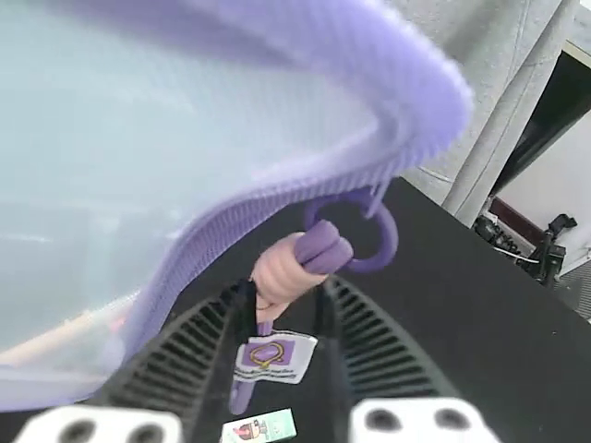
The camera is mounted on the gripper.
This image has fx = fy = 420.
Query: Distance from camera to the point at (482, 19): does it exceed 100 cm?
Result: no
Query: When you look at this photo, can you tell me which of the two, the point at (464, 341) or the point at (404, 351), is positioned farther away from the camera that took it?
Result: the point at (464, 341)
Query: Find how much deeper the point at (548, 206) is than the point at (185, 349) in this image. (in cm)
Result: 149.9 cm
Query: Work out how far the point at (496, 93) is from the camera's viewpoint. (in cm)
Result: 59.4 cm
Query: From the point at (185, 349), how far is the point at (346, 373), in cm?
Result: 3.8 cm
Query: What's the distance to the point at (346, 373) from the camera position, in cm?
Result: 9.1 cm
